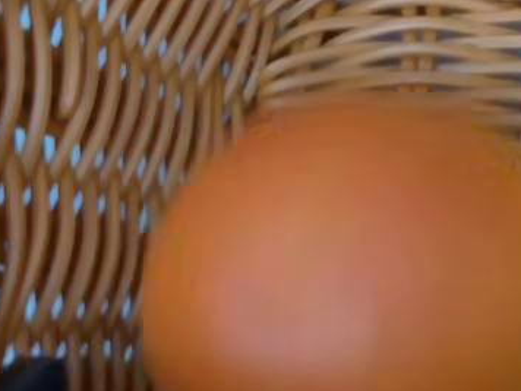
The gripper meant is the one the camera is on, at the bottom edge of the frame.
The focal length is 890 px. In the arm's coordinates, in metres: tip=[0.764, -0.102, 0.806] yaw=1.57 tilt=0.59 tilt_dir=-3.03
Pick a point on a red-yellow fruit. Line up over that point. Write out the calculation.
Red-yellow fruit: at (365, 302)
Where the gripper would land: (399, 387)
Error right in the image ≈ -0.004 m
Error up in the image ≈ 0.011 m
Image right, in the arm's axes = (cos(yaw), sin(yaw)) = (cos(1.57), sin(1.57)) = (0.001, 1.000)
Image up, in the arm's axes = (-sin(yaw), cos(yaw)) = (-1.000, 0.001)
Move = error right × image right + error up × image up = -0.004 × (0.001, 1.000) + 0.011 × (-1.000, 0.001) = (-0.011, -0.004) m
Target = tip + move = (0.764, -0.102) + (-0.011, -0.004) = (0.753, -0.106) m
Distance to move = √((-0.011)² + (-0.004)²) = 0.012 m
Lined up already (within 0.02 m)? 0.012 < 0.02, so yes
